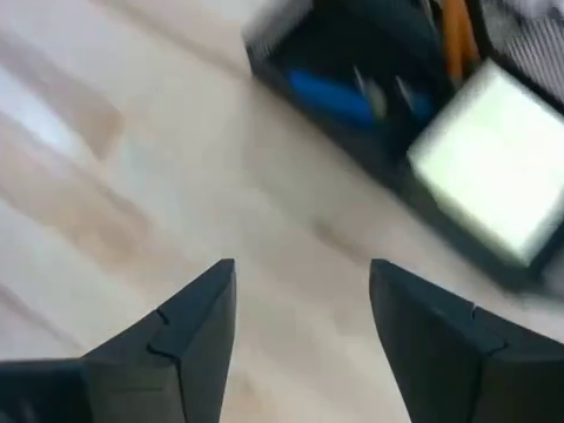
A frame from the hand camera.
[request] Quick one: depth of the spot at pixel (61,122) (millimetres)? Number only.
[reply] 236
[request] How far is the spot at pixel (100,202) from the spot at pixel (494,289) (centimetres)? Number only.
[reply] 23.5
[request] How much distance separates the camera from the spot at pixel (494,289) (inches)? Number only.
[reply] 8.5
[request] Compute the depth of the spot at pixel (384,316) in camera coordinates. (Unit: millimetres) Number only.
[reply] 96
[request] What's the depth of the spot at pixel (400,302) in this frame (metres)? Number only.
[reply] 0.088
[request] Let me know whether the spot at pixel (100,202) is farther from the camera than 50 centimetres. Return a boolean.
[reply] false
